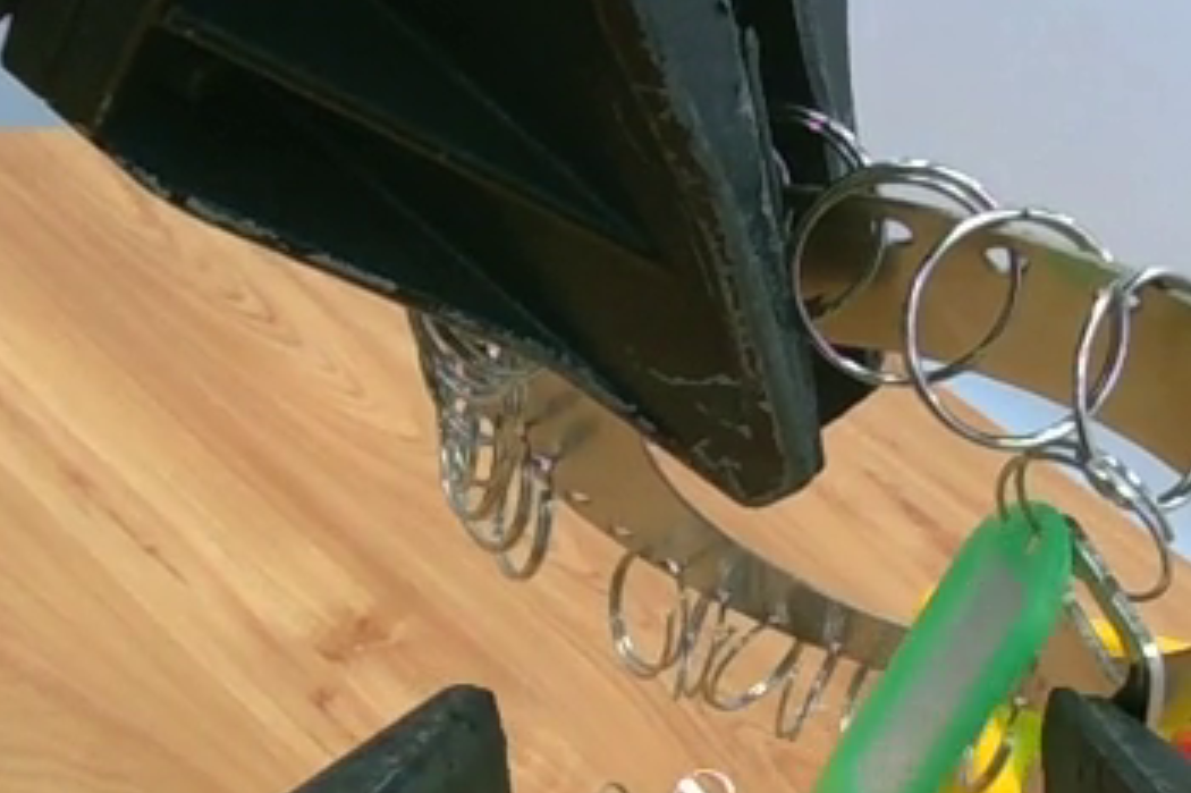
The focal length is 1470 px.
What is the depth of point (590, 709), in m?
0.47
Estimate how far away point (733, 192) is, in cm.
13.0
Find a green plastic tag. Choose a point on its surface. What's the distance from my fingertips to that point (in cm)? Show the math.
Where the fingertips would meet: at (729, 723), depth ~ 14.9 cm
Green plastic tag: at (988, 621), depth ~ 14.7 cm
Ahead = object depth - fingertip depth = 14.7 - 14.9 = -0.2 cm
Right of the fingertips ~ 2.6 cm
Down from the fingertips ~ -1.0 cm
Distance = sqrt(ahead**2 + right**2 + down**2) = sqrt((-0.2)**2 + 2.6**2 + (-1.0)**2) = 2.8 cm
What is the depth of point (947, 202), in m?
0.14
